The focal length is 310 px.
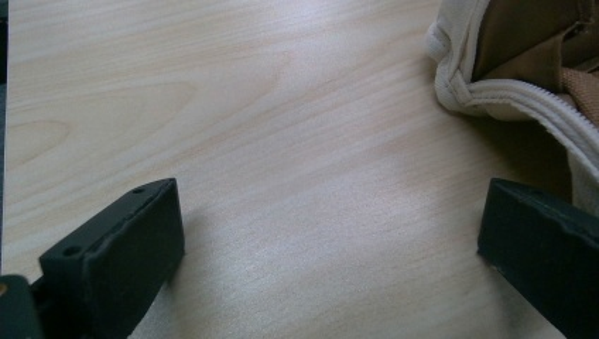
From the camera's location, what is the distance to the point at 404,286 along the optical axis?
9.5 centimetres

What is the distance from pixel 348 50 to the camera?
141 millimetres

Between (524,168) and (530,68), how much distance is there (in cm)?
4.6

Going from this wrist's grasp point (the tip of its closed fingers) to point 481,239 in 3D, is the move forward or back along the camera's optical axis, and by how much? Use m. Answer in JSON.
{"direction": "back", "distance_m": 0.020}

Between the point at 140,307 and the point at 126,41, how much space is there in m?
0.13

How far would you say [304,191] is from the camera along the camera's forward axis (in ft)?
0.36

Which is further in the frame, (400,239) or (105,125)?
(105,125)

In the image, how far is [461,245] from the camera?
3.97 inches

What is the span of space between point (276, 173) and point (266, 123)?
0.02 meters

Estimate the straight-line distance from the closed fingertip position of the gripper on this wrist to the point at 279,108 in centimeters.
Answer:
3.9

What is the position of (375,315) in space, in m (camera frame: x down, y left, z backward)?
(0.044, -0.022, -0.091)

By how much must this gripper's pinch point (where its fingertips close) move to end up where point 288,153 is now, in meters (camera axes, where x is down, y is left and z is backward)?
(-0.014, 0.014, -0.003)

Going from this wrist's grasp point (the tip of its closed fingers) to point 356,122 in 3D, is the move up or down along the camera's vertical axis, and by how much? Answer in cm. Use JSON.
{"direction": "up", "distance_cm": 2.6}

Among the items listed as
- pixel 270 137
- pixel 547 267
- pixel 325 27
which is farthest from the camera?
pixel 325 27

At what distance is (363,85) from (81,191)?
0.382 ft

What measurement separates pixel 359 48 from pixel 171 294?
125mm

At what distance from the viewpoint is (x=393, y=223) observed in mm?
104

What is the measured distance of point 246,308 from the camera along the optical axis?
9.2 cm

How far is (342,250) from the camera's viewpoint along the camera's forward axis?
0.10 meters

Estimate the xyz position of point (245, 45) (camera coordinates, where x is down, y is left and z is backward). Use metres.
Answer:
(-0.057, 0.025, -0.141)

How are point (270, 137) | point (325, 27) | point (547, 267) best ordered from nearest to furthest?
point (547, 267), point (270, 137), point (325, 27)

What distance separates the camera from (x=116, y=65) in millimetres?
136

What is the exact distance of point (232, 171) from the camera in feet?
0.37

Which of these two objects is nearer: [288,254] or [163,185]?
[163,185]

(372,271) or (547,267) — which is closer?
(547,267)

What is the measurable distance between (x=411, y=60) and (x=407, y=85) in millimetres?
16

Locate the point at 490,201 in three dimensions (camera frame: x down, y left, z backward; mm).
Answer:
(8, -51, -82)
